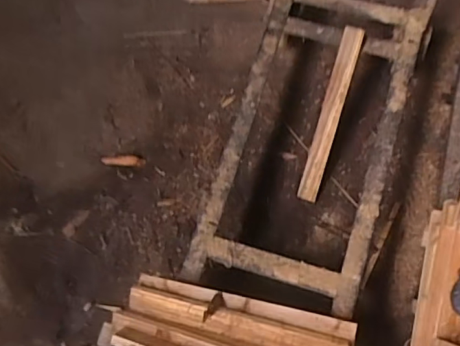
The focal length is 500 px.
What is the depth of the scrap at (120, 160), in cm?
146.6
